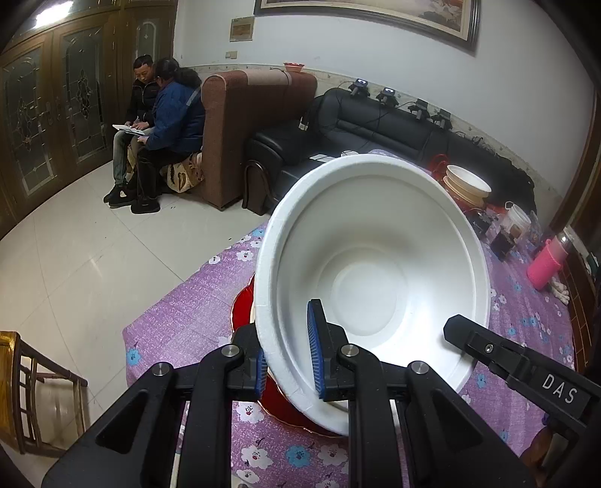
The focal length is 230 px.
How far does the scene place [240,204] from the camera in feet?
5.373

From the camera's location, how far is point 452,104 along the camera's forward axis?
1.126 meters

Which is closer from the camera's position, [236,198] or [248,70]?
[248,70]

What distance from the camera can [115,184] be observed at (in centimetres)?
154.7

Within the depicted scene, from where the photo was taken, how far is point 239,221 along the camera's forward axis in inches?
59.53

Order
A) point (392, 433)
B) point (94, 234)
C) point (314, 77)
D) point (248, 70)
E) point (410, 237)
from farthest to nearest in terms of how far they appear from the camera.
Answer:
point (314, 77) → point (94, 234) → point (248, 70) → point (410, 237) → point (392, 433)

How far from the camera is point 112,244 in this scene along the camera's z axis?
1.201m

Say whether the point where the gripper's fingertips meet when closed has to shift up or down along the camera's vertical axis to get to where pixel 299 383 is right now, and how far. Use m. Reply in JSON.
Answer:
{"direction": "down", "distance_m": 0.021}

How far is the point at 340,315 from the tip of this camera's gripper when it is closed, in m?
0.037

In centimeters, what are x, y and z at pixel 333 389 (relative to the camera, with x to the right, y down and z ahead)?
(1.5, 4.7, 6.5)

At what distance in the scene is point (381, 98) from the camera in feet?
4.376

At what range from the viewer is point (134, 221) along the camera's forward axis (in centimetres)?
137.8

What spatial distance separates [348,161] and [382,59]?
6.131 feet

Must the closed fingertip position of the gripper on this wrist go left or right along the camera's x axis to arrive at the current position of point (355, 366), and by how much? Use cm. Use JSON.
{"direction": "right", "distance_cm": 2.3}

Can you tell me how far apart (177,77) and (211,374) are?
161.4 centimetres

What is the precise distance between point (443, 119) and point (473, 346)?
1720 millimetres

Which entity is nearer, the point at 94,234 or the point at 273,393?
the point at 273,393

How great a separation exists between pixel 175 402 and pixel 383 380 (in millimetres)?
72

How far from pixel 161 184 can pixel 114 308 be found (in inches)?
41.53

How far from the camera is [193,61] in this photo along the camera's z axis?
2019mm

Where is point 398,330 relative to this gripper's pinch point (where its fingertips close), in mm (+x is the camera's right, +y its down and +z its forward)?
(77, 25, 12)

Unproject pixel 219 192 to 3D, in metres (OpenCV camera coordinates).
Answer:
(-0.456, -0.352, 1.449)

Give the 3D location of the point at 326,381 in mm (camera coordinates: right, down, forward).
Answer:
(13, 45, 68)

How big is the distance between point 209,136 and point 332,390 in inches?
56.09

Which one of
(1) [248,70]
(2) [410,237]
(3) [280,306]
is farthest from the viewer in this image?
(1) [248,70]

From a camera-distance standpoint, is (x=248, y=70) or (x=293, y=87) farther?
(x=293, y=87)

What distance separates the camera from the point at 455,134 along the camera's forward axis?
1.191 metres
